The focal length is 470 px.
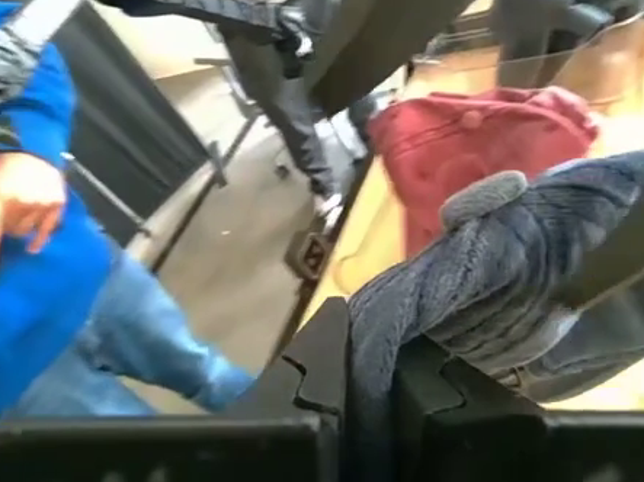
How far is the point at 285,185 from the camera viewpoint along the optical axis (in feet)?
7.194

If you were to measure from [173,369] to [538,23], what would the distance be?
0.849 m

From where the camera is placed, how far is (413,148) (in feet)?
1.447

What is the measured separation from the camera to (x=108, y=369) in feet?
2.838

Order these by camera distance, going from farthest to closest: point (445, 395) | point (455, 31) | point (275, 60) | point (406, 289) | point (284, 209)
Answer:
point (284, 209)
point (275, 60)
point (455, 31)
point (406, 289)
point (445, 395)

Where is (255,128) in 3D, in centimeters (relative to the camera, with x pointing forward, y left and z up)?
(265.1, 37.9, 63.7)

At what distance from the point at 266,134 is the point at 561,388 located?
2.530 metres

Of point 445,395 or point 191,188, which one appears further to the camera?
point 191,188

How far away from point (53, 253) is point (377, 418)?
727mm

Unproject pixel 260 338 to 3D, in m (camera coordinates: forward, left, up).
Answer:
(1.689, 0.219, -0.350)

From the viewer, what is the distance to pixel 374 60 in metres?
0.105

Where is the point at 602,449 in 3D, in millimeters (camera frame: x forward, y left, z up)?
(36, -21, -16)

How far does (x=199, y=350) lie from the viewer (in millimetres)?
1007

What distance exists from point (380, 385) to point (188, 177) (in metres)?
2.578

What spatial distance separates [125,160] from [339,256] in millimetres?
1933

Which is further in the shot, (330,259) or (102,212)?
(102,212)

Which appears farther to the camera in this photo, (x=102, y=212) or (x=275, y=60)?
(x=102, y=212)

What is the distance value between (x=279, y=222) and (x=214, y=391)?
3.533ft

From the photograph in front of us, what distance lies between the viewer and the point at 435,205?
43.1 centimetres

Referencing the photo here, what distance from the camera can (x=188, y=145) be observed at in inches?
96.99

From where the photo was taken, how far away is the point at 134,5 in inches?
25.98

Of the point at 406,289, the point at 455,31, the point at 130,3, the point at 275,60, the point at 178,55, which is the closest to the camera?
the point at 406,289

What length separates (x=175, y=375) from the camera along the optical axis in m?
0.956
